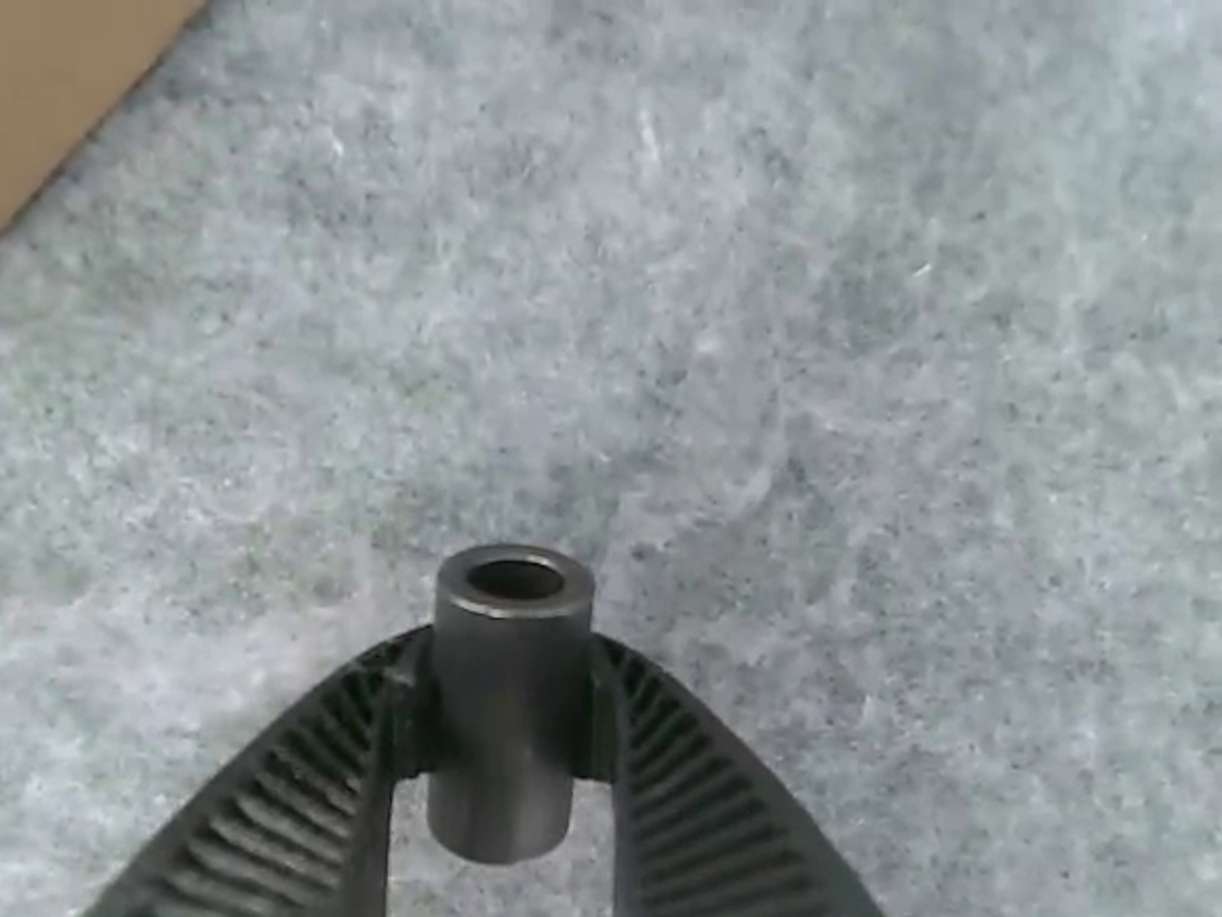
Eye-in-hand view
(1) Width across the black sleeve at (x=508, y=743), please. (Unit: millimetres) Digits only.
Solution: 18
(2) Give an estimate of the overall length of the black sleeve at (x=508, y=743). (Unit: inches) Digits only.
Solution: 1.6
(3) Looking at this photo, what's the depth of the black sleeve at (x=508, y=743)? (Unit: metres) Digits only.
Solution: 0.115
